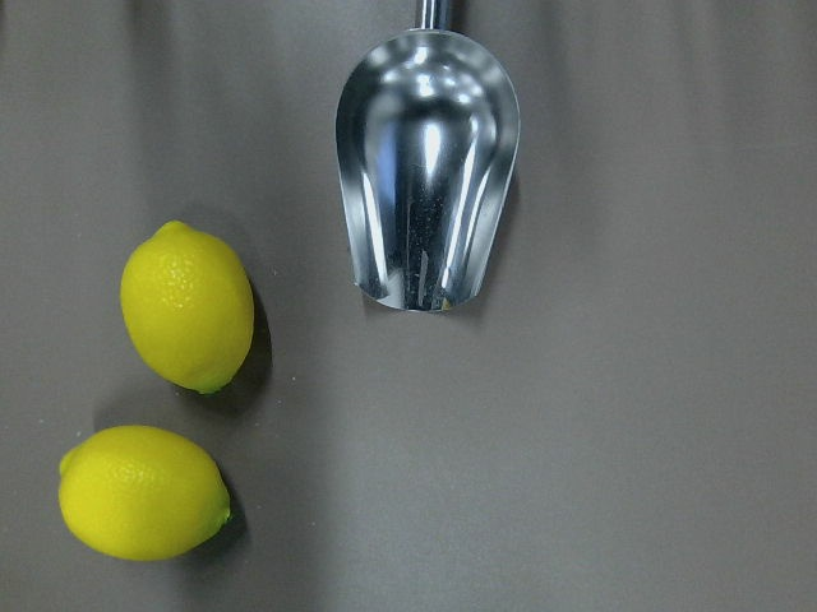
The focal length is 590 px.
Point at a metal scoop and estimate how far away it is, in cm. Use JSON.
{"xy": [427, 179], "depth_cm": 32.2}
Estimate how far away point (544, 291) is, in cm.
35.2
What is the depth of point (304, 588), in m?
0.36
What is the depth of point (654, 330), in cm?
35.1
